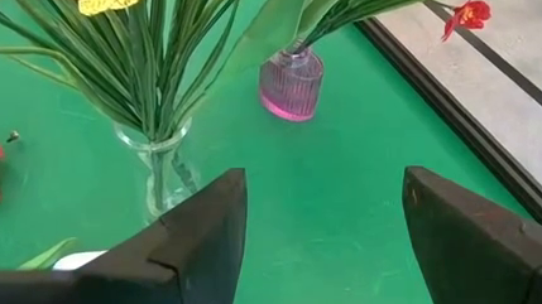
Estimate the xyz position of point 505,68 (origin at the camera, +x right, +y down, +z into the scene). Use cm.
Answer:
(113.5, -40.3, 190.6)

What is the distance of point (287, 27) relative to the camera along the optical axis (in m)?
0.163

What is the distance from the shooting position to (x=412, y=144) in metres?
0.434

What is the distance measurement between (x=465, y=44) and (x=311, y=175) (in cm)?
191.1

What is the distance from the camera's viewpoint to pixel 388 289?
0.350 m

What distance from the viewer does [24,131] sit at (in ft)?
1.329

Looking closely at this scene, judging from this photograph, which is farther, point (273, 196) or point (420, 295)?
point (273, 196)

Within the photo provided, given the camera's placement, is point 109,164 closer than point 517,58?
Yes

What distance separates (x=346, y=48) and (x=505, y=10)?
215.9cm

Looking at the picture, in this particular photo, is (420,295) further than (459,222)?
Yes

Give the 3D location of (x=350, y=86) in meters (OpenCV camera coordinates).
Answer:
(0.094, -0.078, 0.473)

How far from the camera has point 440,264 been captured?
8.5cm

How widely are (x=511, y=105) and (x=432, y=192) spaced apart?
199.0 cm

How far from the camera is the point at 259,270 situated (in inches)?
13.78

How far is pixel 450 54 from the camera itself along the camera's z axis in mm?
1922

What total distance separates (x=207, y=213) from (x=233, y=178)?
19 mm

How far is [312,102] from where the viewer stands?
42.4cm

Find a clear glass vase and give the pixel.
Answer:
(163, 175)

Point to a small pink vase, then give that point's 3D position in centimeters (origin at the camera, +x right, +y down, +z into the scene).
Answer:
[292, 85], at (2.2, -6.8, 41.0)
